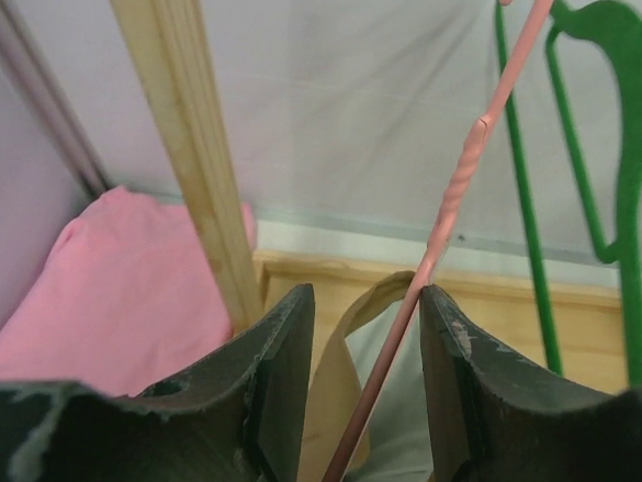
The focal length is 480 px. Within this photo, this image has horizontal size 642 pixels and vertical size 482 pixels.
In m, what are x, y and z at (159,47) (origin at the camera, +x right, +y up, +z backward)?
(-0.065, 0.079, -0.200)

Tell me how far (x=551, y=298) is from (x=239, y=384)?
647 mm

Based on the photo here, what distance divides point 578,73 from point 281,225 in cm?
43.7

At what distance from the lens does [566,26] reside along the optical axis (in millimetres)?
248

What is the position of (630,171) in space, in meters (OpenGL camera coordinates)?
(0.134, 0.030, -0.190)

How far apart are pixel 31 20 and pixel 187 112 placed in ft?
1.259

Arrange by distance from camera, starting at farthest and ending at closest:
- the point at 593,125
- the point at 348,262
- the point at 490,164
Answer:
1. the point at 348,262
2. the point at 490,164
3. the point at 593,125

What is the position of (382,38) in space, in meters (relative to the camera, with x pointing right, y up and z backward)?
(0.061, 0.197, -0.454)

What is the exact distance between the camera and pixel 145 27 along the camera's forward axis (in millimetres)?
192

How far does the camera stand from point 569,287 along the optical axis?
2.047ft

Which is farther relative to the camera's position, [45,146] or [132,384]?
[45,146]

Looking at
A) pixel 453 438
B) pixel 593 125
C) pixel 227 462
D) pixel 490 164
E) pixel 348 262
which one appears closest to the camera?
pixel 227 462

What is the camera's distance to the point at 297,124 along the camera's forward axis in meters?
0.572

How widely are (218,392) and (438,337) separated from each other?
1.95 inches

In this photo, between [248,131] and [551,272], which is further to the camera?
[551,272]

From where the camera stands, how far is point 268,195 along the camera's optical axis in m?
0.701

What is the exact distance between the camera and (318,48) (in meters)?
0.476

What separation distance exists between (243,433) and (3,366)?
581mm

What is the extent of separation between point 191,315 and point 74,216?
0.247 m

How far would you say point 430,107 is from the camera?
1.694ft

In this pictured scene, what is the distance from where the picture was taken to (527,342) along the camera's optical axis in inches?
24.20

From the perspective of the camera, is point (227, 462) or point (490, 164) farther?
point (490, 164)

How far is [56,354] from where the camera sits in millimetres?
554
